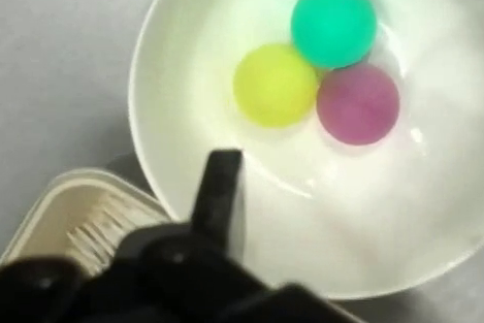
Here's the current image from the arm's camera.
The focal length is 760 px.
<question>What would you say the width of the pinkish-magenta ball at x=358, y=104 is?</question>
<answer>0.038 meters.</answer>
<question>Does the yellow ball at x=275, y=86 have a width larger than 0.02 meters? Reply YES or NO.</question>
<answer>YES.</answer>
<question>The white bowl at x=480, y=12 and the green ball at x=333, y=25: distance?</question>
<answer>0.064 meters.</answer>
<question>From where this photo was taken, how far away is the green ball at x=333, y=25?</question>
<answer>0.329 meters.</answer>
